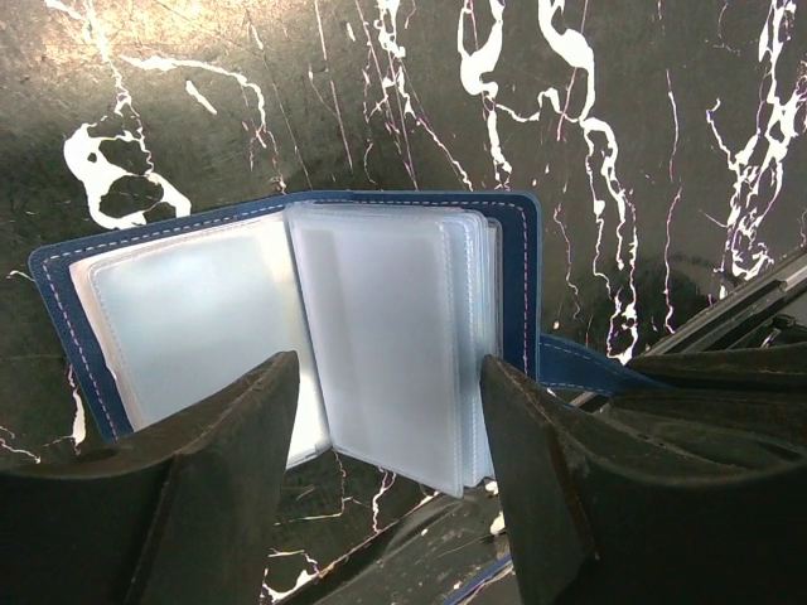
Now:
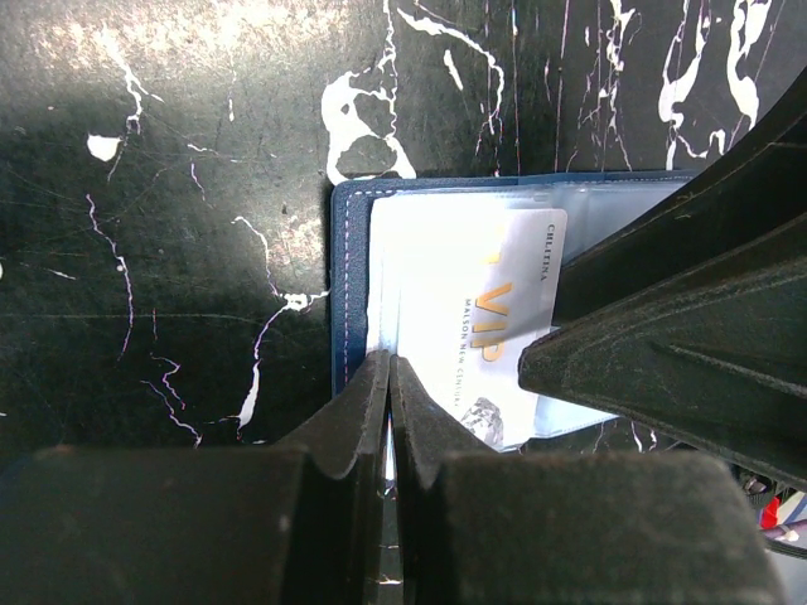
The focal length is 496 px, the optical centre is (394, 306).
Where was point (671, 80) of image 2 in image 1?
[470, 52]
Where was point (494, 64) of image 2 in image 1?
[247, 82]
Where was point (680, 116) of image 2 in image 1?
[493, 85]
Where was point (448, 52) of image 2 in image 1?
[189, 82]
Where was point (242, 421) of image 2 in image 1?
[77, 439]
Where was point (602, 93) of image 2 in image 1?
[386, 83]
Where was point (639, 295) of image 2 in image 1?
moved
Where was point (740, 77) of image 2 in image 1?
[561, 31]
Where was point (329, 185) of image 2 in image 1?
[98, 228]
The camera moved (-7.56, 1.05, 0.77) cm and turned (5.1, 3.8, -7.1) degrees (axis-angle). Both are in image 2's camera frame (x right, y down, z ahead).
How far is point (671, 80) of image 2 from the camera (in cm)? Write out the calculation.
In image 1: (470, 52)
Lens distortion: small
Corrected for the turn = (470, 52) rotated by (-5.1, -3.8, 7.1) degrees = (461, 116)
Disparity in x = 461 - 671 = -210 px
Pixels from centre = 461 - 394 = 67 px
Depth = (focal length · move right - pixels from centre · move ahead) / disparity = (496 · (-7.56) - 67 · 0.77) / (-210) = (-3749.76 - 51.59) / (-210) = -3801.35 / (-210) = 18.1 cm
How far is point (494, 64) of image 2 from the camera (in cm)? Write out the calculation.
In image 1: (247, 82)
Lens distortion: small
Corrected for the turn = (247, 82) rotated by (-5.1, -3.8, 7.1) degrees = (243, 111)
Disparity in x = 243 - 494 = -251 px
Pixels from centre = 243 - 394 = -151 px
Depth = (focal length · move right - pixels from centre · move ahead) / disparity = (496 · (-7.56) - (-151) · 0.77) / (-251) = (-3749.76 - (-116.27)) / (-251) = -3633.49 / (-251) = 14.5 cm
